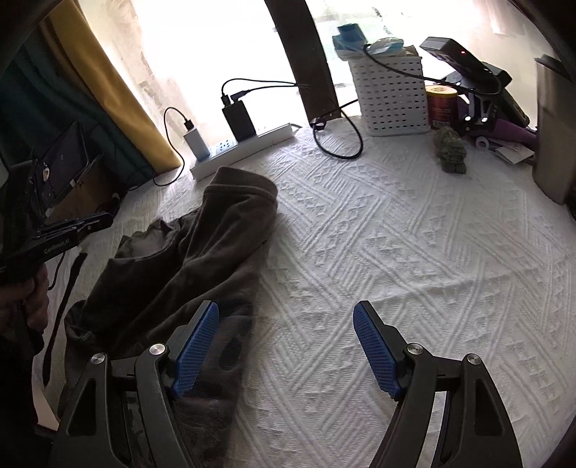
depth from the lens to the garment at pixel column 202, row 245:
17 centimetres
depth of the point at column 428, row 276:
13 centimetres
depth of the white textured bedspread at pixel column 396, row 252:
15 centimetres
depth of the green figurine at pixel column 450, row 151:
16 centimetres
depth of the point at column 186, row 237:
19 centimetres
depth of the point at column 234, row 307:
14 centimetres
